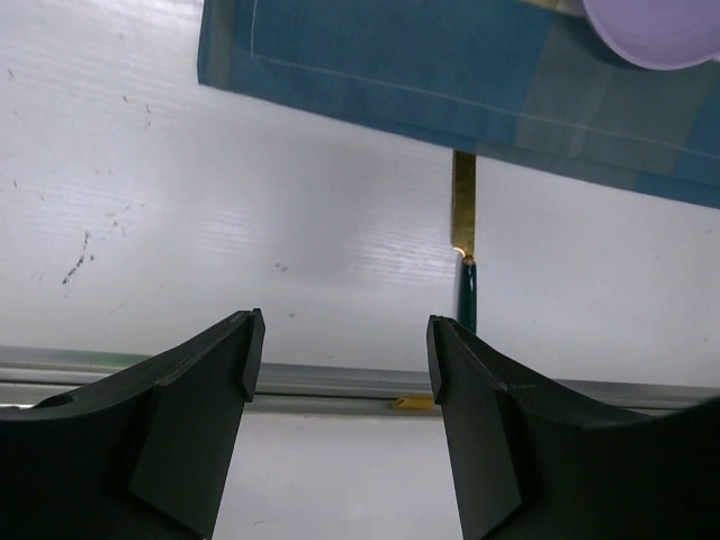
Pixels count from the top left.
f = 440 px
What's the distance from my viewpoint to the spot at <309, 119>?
Roughly 257 mm.
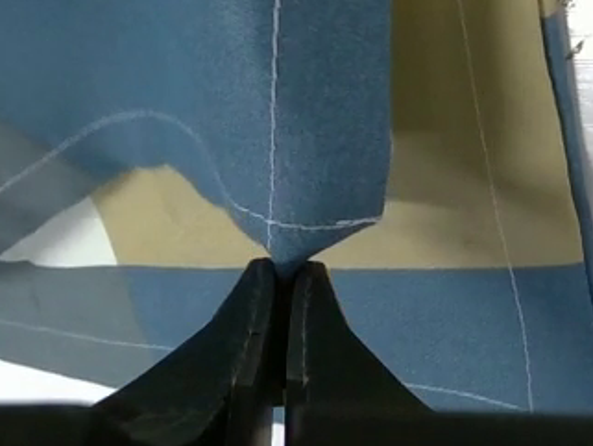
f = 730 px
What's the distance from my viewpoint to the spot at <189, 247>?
Roughly 231 mm.
